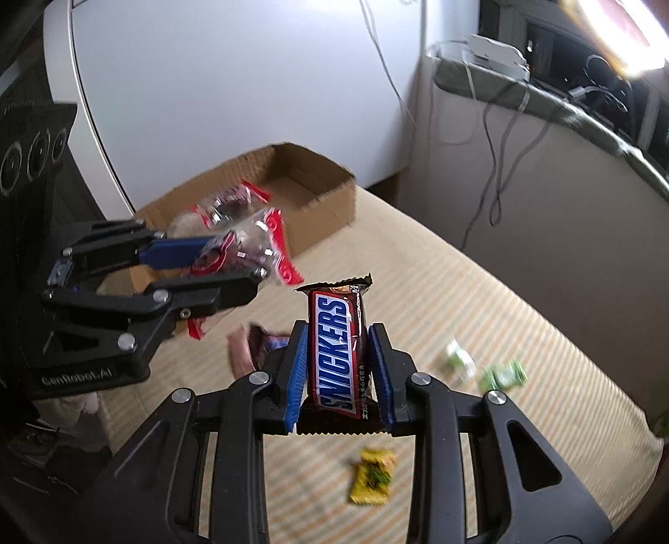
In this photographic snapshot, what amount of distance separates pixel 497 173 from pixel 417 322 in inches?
16.93

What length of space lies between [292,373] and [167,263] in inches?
4.02

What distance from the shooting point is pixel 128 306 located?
0.247ft

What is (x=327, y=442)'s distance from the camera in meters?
0.16

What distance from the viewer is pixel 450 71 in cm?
38.9

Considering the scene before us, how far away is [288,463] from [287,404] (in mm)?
133

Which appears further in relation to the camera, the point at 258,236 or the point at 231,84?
the point at 231,84

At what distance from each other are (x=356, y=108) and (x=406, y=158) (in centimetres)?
24.4

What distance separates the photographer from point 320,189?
0.34 m

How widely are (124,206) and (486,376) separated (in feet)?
1.51

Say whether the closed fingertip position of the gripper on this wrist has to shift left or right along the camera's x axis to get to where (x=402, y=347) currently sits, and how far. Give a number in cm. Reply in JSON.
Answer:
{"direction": "right", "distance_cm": 5.7}

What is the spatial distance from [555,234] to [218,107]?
2.109 feet

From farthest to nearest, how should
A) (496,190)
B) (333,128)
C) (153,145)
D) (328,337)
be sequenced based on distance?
(496,190), (333,128), (153,145), (328,337)

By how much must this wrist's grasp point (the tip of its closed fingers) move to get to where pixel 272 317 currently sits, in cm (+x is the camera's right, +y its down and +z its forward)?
(-6.1, 1.3, 10.5)

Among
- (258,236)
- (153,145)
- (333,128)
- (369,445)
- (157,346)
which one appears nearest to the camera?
(157,346)

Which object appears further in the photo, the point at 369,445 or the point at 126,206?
the point at 126,206

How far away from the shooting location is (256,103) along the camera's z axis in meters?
0.31

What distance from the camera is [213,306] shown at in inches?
4.07

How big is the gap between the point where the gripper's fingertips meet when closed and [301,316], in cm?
11.2

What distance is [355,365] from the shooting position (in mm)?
99

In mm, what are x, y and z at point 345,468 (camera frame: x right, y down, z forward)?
(7, 151, 147)

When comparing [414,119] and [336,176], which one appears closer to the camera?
[336,176]

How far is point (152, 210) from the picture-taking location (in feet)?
0.89

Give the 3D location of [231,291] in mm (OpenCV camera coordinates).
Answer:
(-49, 13, 114)

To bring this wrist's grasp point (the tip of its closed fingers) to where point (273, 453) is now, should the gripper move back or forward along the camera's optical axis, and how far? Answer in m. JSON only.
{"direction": "forward", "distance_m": 0.024}

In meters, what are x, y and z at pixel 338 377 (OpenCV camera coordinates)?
(0.001, 0.046, 0.097)

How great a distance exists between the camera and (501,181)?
1.477 ft
